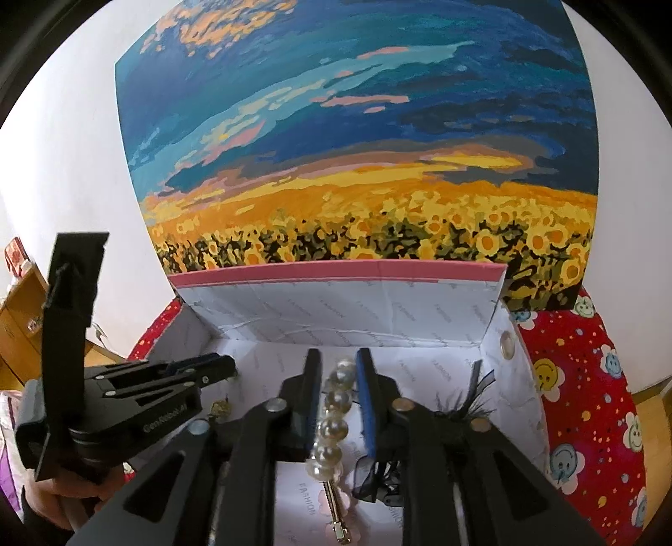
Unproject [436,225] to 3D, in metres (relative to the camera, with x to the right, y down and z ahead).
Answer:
(0.078, -0.052, 0.187)

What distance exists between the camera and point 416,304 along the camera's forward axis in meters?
0.169

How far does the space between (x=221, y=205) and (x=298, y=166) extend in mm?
91

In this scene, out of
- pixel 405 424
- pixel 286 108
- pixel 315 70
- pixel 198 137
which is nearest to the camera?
pixel 405 424

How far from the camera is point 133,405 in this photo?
3.32 inches

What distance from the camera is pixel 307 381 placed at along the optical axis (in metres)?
0.089

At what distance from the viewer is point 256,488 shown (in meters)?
0.042

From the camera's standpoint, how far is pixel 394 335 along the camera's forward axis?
202mm

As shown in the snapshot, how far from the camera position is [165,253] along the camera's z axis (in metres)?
0.284

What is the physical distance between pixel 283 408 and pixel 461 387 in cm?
14.4

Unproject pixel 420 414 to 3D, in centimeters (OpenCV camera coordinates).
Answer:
(2.5, 3.7, 6.8)

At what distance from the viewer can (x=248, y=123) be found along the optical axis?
0.174 metres

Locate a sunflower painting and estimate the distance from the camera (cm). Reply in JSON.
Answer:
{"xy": [357, 147], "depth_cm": 17.0}

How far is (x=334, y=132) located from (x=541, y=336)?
0.800ft

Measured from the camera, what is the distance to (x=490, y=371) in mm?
160

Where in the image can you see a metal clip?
[336, 517]

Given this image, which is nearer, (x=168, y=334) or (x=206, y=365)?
(x=206, y=365)

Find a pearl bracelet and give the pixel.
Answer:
(334,420)

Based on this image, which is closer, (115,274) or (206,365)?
(206,365)

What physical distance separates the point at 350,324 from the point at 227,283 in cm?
10.6
